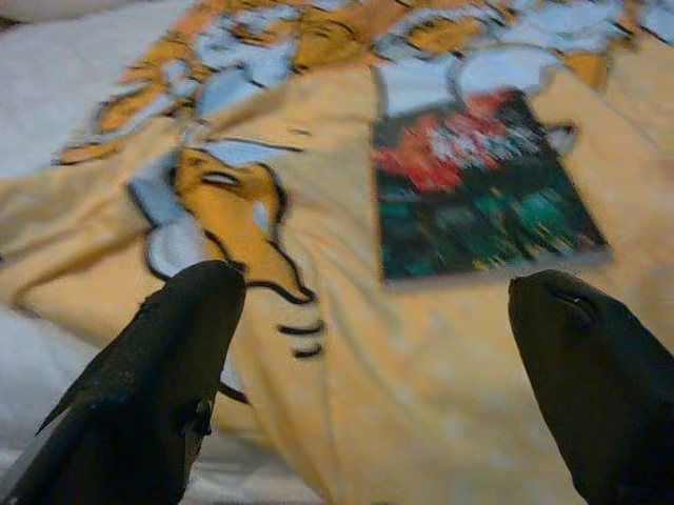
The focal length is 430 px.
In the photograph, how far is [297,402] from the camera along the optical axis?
0.785 feet

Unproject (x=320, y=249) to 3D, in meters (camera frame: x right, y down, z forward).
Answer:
(-0.015, -0.002, 0.298)

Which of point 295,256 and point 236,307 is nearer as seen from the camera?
point 236,307

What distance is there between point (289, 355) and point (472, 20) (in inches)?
21.39

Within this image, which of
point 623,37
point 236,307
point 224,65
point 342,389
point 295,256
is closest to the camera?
point 236,307

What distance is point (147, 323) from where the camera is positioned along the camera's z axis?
68 millimetres

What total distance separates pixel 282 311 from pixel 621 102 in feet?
1.130

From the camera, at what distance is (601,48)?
0.445m

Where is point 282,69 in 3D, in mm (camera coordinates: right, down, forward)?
(-77, -237, 547)

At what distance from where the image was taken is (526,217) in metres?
0.286

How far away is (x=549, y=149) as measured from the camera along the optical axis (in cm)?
32.1

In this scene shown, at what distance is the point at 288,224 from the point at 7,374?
25.7 centimetres

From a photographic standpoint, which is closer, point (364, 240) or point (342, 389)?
point (342, 389)

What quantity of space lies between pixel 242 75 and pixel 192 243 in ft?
0.973

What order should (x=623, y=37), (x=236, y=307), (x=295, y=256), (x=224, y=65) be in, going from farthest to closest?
(x=224, y=65)
(x=623, y=37)
(x=295, y=256)
(x=236, y=307)

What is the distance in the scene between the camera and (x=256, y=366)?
0.826 ft

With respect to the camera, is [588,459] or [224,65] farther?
[224,65]

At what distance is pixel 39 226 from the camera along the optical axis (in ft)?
1.216

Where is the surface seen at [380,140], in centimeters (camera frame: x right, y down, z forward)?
(3.4, -10.1, 38.2)

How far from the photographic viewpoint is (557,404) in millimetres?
81

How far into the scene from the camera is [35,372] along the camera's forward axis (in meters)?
0.331

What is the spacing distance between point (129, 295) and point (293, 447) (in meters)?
0.159

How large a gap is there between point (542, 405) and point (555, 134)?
31.1 centimetres
